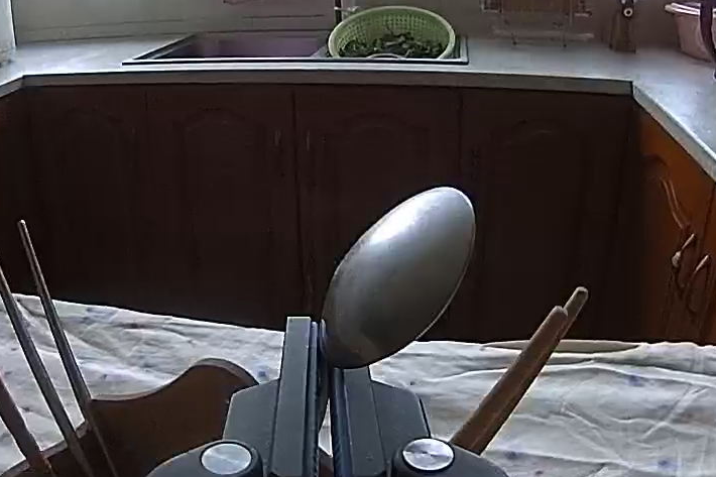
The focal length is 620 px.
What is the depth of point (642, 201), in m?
1.058
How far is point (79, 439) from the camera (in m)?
0.225
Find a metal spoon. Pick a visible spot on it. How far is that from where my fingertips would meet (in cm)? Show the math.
Where the fingertips would meet: at (319, 345), depth ≈ 12.9 cm
Metal spoon: at (399, 275), depth ≈ 10.5 cm
Ahead = object depth - fingertip depth = 10.5 - 12.9 = -2.4 cm
Right of the fingertips ≈ 1.3 cm
Down from the fingertips ≈ -1.9 cm
Total distance = √(ahead² + right² + down²) = √((-2.4)² + 1.3² + (-1.9)²) = 3.3 cm
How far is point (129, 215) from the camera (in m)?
1.525
